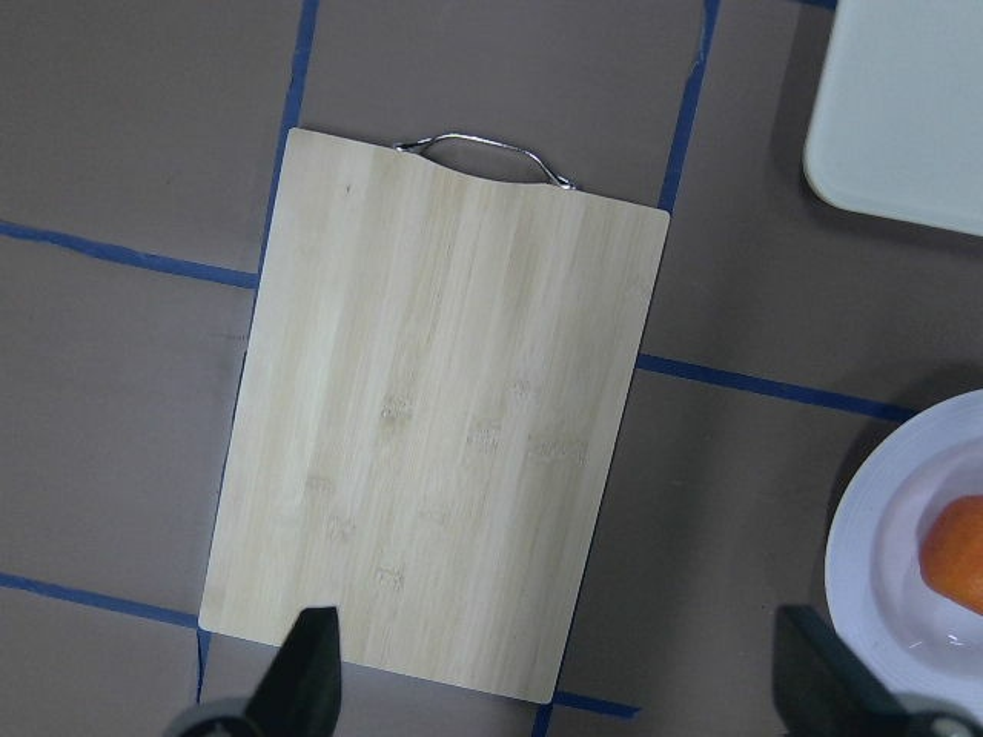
**Tell me the width of the board located at x=449, y=323 in the real world. A rough figure will do. Tell me briefly.**
10 inches or so.

